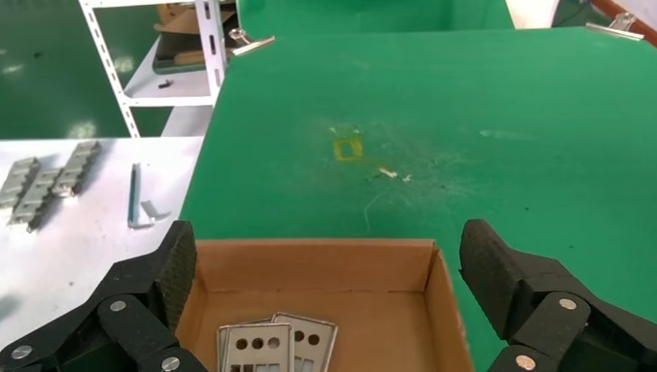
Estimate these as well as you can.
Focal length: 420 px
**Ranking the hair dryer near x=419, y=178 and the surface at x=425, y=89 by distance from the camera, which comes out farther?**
Not visible.

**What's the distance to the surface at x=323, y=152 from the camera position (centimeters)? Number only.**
45.7

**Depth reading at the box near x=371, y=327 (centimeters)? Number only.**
30.4

